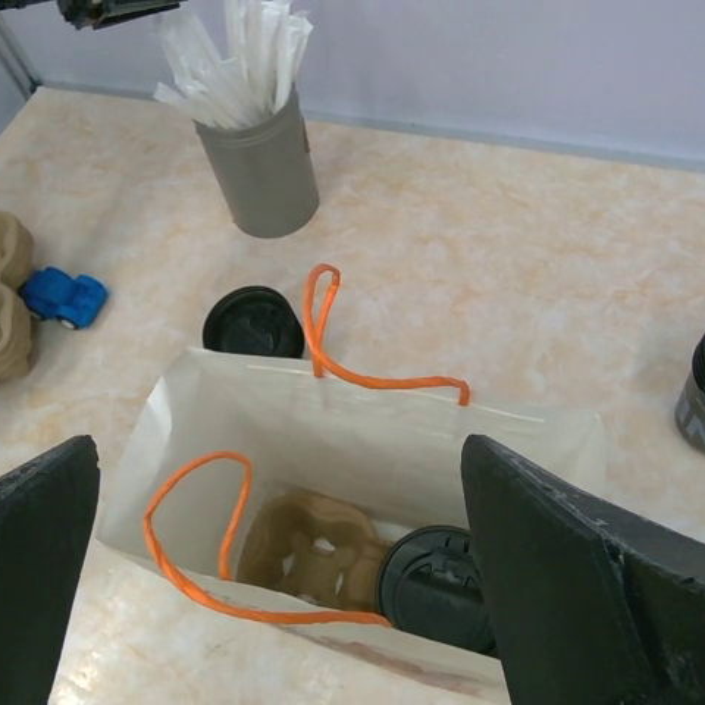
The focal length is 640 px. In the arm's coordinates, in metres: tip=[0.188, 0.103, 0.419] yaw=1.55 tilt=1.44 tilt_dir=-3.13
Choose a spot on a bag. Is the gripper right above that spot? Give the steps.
Bag: pixel (354, 444)
Going straight down, the gripper lands at: (386, 663)
Error right in the picture ≈ -0.002 m
Error up in the picture ≈ 0.105 m
Picture right, in the arm's axes = (cos(yaw), sin(yaw)) = (cos(1.55), sin(1.55)) = (0.021, 1.000)
Picture up, in the arm's axes = (-sin(yaw), cos(yaw)) = (-1.000, 0.021)
Move = error right × picture right + error up × picture up = -0.002 × (0.021, 1.000) + 0.105 × (-1.000, 0.021) = (-0.105, 0.000) m
Goal = tip + move = (0.188, 0.103) + (-0.105, 0.000) = (0.083, 0.103) m
Length of the move = √((-0.105)² + 0.000²) = 0.105 m
Lined up (within 0.02 m)? 0.105 ≥ 0.02, so no
